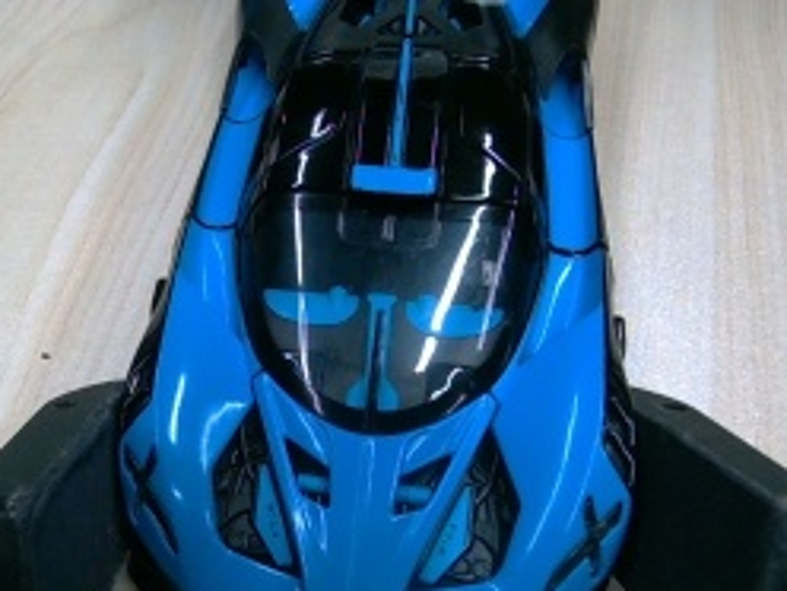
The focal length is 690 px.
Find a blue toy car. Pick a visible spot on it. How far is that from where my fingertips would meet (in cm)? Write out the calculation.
Where the fingertips would meet: pixel (360, 421), depth ≈ 11.2 cm
Blue toy car: pixel (376, 455), depth ≈ 7.7 cm
Ahead = object depth - fingertip depth = 7.7 - 11.2 = -3.5 cm
Right of the fingertips ≈ -0.2 cm
Down from the fingertips ≈ 0.2 cm
Total distance = √(ahead² + right² + down²) = √((-3.5)² + (-0.2)² + 0.2²) = 3.5 cm
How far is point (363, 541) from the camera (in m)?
0.07
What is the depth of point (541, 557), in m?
0.07
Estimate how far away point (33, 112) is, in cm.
15.3
